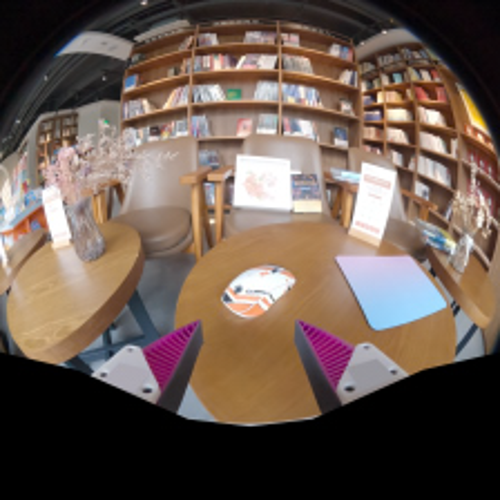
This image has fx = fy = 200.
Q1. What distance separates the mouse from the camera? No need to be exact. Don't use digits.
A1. Twenty-seven centimetres

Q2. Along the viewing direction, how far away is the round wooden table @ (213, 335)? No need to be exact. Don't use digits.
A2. Twenty-four centimetres

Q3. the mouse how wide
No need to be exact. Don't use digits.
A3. Six centimetres

